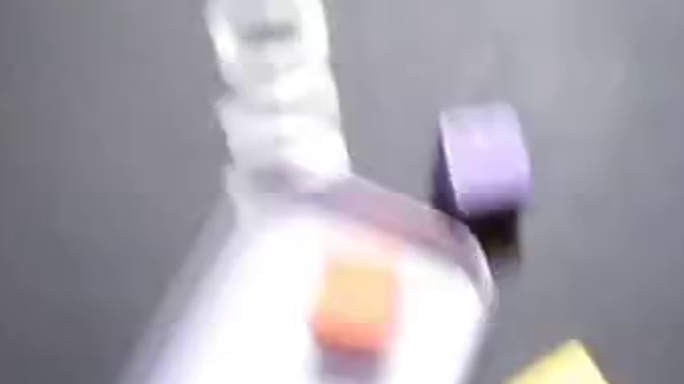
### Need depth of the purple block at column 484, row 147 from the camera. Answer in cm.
22.8 centimetres

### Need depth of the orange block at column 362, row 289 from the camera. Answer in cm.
20.9 centimetres

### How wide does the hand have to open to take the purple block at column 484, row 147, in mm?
27 millimetres

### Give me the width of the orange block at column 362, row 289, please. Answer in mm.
23 millimetres

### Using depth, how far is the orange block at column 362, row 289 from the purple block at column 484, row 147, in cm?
6.2 centimetres

